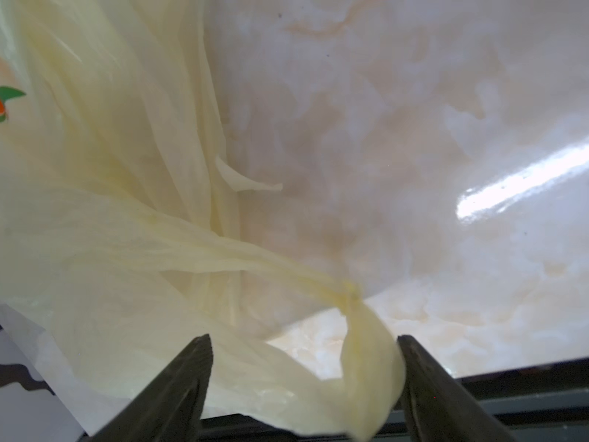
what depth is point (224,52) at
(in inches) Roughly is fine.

The camera is 4 in from point (224,52).

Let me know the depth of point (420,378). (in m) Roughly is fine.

Point (420,378) sits about 0.08 m away.

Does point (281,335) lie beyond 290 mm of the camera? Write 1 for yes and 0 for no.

0

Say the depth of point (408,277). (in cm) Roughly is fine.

Point (408,277) sits about 12 cm away.

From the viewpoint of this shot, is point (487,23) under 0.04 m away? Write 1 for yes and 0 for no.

0

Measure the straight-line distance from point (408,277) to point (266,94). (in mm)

Approximately 104 mm.

